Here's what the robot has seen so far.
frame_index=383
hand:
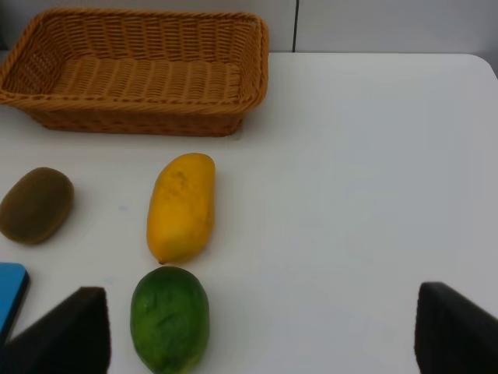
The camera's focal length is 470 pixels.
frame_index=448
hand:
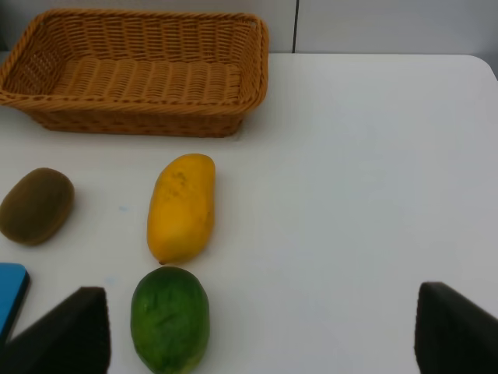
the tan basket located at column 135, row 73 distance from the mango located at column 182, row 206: 26.7 centimetres
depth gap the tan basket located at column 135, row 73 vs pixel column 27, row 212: 17.8 centimetres
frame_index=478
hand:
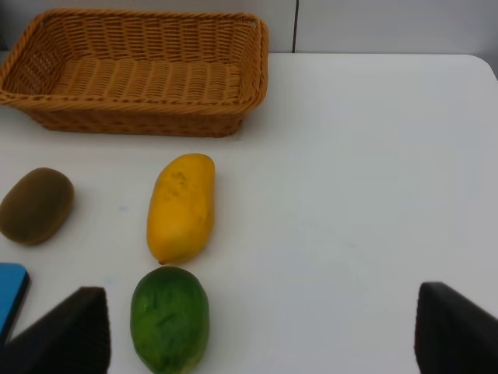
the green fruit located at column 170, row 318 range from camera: 32.4 centimetres
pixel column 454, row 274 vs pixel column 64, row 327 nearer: Pixel column 64, row 327
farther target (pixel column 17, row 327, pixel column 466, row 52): Pixel column 466, row 52
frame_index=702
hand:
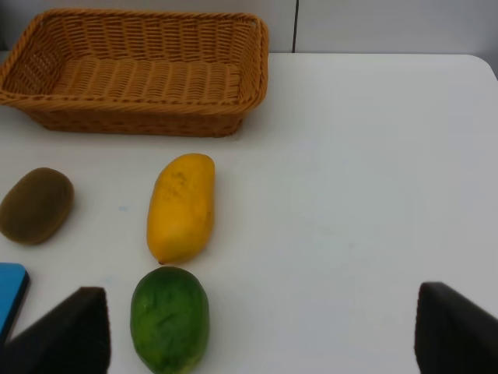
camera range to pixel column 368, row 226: 45.2 centimetres
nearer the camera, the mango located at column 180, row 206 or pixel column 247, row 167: The mango located at column 180, row 206
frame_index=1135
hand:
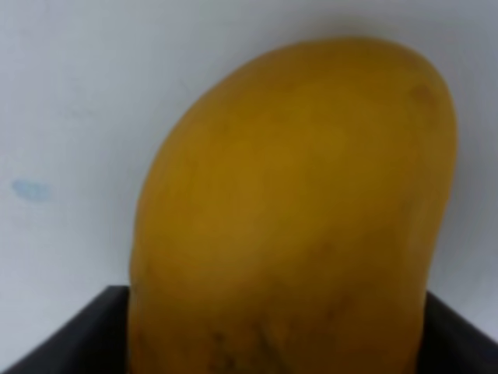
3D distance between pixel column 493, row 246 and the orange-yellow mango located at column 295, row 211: 8.2 centimetres
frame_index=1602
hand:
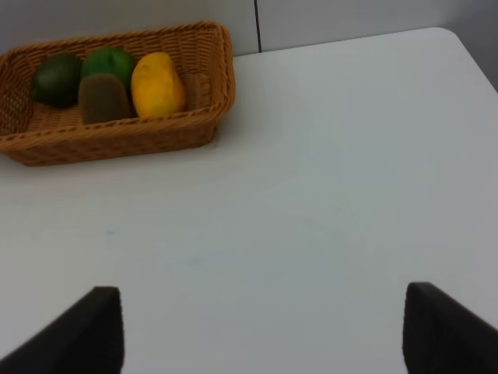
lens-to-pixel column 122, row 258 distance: 44.7 centimetres
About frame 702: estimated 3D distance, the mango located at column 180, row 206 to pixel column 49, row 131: 22.7 centimetres
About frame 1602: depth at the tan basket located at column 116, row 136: 46.9 centimetres
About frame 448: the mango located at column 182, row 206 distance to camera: 40.7 centimetres
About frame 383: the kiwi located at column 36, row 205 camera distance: 42.8 centimetres
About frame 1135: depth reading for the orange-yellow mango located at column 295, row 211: 7.9 centimetres
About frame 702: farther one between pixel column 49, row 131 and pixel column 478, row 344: Pixel column 49, row 131
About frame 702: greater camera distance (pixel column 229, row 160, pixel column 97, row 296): Pixel column 229, row 160
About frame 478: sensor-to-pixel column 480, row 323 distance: 9.4 centimetres
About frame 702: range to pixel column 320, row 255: 43.2 centimetres
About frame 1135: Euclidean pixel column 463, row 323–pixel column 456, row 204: 4.3 centimetres
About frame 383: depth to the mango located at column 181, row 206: 40.5 centimetres
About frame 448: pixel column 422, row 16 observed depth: 58.0 centimetres
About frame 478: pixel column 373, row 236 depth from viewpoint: 44.5 centimetres
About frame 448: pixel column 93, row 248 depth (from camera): 43.7 centimetres
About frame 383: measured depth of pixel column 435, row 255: 43.1 centimetres
